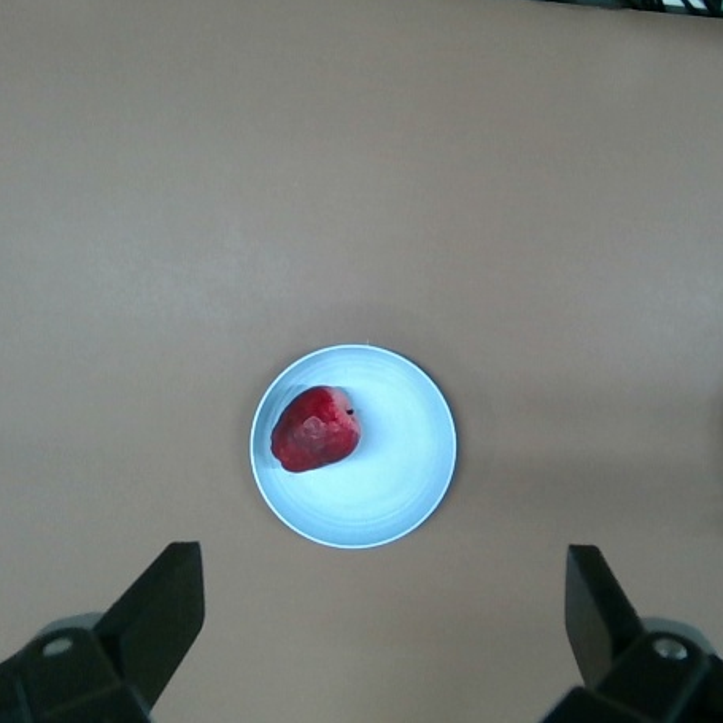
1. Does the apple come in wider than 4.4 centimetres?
Yep
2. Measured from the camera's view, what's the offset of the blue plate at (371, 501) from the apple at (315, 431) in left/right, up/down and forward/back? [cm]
4.3 right; 7.8 down; 6.7 forward
